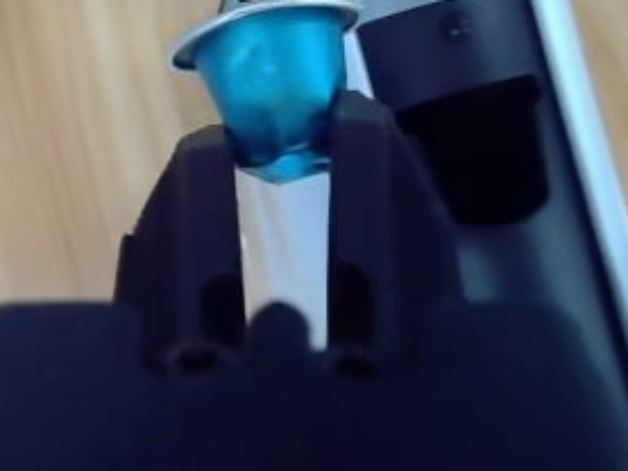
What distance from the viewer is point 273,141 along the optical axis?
0.11 m

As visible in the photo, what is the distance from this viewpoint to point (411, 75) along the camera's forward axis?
0.556 ft

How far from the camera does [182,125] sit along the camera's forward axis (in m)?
0.37

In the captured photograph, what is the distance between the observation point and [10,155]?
353 mm

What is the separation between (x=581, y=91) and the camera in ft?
0.59

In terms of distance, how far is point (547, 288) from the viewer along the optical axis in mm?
178

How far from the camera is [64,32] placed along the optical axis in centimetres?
35.3

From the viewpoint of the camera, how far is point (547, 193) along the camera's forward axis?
0.582 ft

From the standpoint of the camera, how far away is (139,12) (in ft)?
1.18

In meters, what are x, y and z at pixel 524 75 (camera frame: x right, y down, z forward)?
(0.055, -0.042, 0.175)
